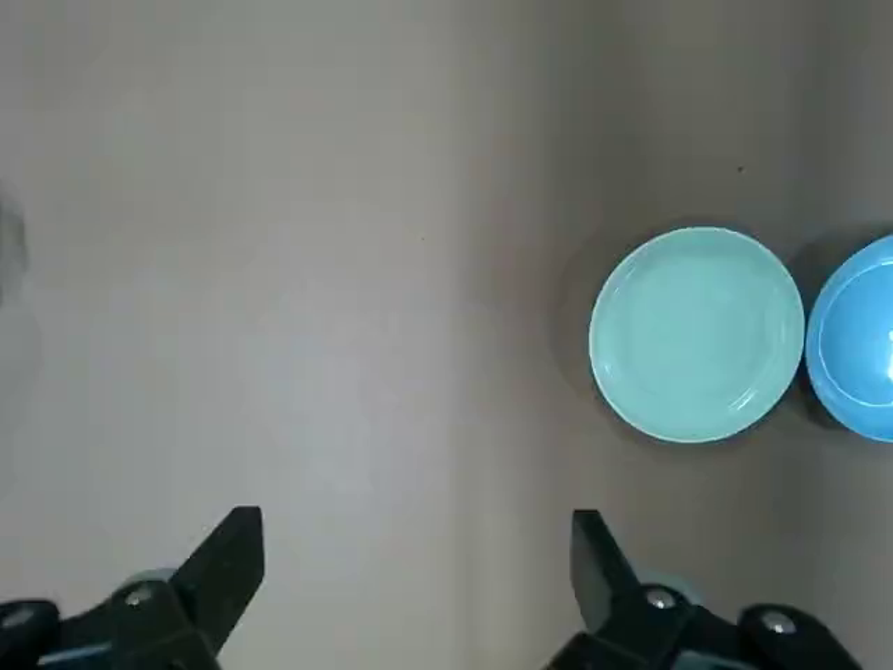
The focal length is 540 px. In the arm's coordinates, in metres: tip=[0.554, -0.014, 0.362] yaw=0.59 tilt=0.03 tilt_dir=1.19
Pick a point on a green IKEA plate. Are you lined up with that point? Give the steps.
Green IKEA plate: at (698, 332)
Spot straight below the gripper: (436, 354)
Gap right in the image: about 0.247 m
Gap up in the image: about 0.020 m
Image right, in the arm's axes = (cos(yaw), sin(yaw)) = (cos(0.59), sin(0.59)) = (0.831, 0.556)
Image up, in the arm's axes = (-sin(yaw), cos(yaw)) = (-0.556, 0.831)
Move = gap right * image right + gap up * image up = 0.247 * (0.831, 0.556) + 0.020 * (-0.556, 0.831) = (0.194, 0.154) m
Target = tip + move = (0.554, -0.014) + (0.194, 0.154) = (0.748, 0.140) m
Distance to move = sqrt(0.194^2 + 0.154^2) = 0.248 m
Lined up (within 0.02 m)? 0.248 >= 0.02, so no
